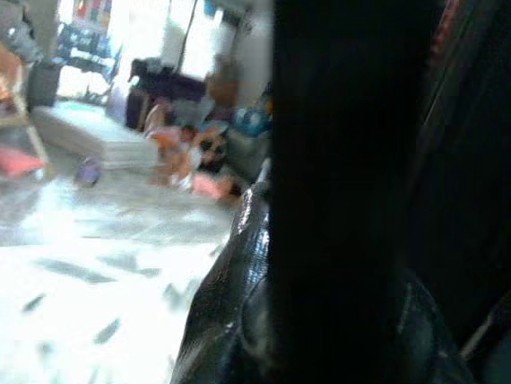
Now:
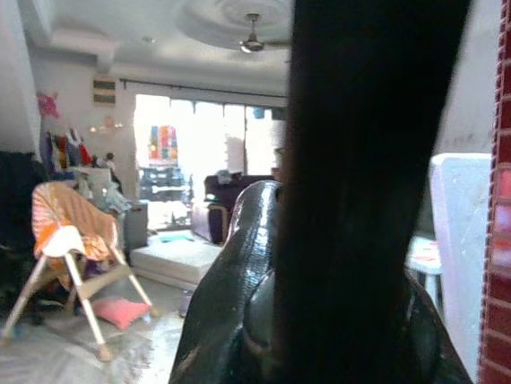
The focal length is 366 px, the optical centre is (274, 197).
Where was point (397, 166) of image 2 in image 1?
on the gripper
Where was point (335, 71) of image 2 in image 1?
on the gripper
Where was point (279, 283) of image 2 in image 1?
on the gripper
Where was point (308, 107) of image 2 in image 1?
on the gripper
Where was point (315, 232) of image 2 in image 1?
on the gripper
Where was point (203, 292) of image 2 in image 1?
on the gripper
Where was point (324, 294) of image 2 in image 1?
on the gripper
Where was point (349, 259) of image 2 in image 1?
on the gripper
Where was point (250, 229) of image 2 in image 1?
on the gripper
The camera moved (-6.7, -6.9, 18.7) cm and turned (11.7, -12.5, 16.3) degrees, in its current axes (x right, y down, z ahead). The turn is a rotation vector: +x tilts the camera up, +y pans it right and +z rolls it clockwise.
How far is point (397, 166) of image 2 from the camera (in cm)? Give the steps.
Same point in image 1: it moves with the camera, so can't triangulate
Estimated depth ≈ 5.3 cm
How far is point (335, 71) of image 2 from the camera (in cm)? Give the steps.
Same point in image 1: it moves with the camera, so can't triangulate
Estimated depth ≈ 4.9 cm
